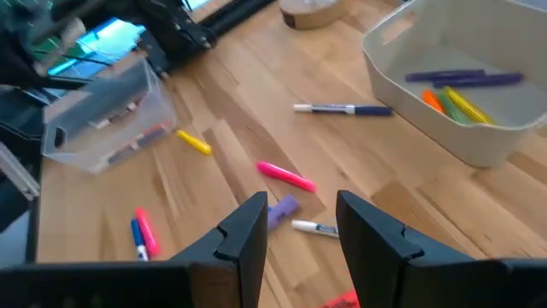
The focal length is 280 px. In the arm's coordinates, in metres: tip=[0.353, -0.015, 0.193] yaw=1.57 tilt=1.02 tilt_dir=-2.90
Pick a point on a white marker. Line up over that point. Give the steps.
White marker: pixel (301, 225)
Where the gripper would land: (368, 288)
Offset right in the picture ≈ -0.060 m
Offset up in the picture ≈ 0.066 m
Picture right, in the arm's axes = (cos(yaw), sin(yaw)) = (cos(1.57), sin(1.57)) = (0.001, 1.000)
Picture up, in the arm's axes = (-sin(yaw), cos(yaw)) = (-1.000, 0.001)
Move = offset right × picture right + offset up × picture up = -0.060 × (0.001, 1.000) + 0.066 × (-1.000, 0.001) = (-0.066, -0.060) m
Target = tip + move = (0.353, -0.015) + (-0.066, -0.060) = (0.287, -0.075) m
Length of the move = √((-0.066)² + (-0.060)²) = 0.089 m
Lined up to begin with (within 0.02 m)? 0.089 ≥ 0.02, so no
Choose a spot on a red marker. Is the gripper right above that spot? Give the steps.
Red marker: pixel (270, 170)
Where the gripper would land: (368, 288)
Offset right in the picture ≈ -0.095 m
Offset up in the picture ≈ 0.143 m
Picture right, in the arm's axes = (cos(yaw), sin(yaw)) = (cos(1.57), sin(1.57)) = (0.001, 1.000)
Picture up, in the arm's axes = (-sin(yaw), cos(yaw)) = (-1.000, 0.001)
Move = offset right × picture right + offset up × picture up = -0.095 × (0.001, 1.000) + 0.143 × (-1.000, 0.001) = (-0.143, -0.095) m
Target = tip + move = (0.353, -0.015) + (-0.143, -0.095) = (0.210, -0.110) m
Length of the move = √((-0.143)² + (-0.095)²) = 0.172 m
Lined up (within 0.02 m)? 0.172 ≥ 0.02, so no
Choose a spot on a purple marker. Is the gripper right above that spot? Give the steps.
Purple marker: pixel (456, 74)
Where the gripper would land: (368, 288)
Offset right in the picture ≈ 0.152 m
Offset up in the picture ≈ 0.231 m
Picture right, in the arm's axes = (cos(yaw), sin(yaw)) = (cos(1.57), sin(1.57)) = (0.001, 1.000)
Picture up, in the arm's axes = (-sin(yaw), cos(yaw)) = (-1.000, 0.001)
Move = offset right × picture right + offset up × picture up = 0.152 × (0.001, 1.000) + 0.231 × (-1.000, 0.001) = (-0.231, 0.152) m
Target = tip + move = (0.353, -0.015) + (-0.231, 0.152) = (0.122, 0.137) m
Length of the move = √((-0.231)² + 0.152²) = 0.277 m
Lined up (within 0.02 m)? 0.277 ≥ 0.02, so no
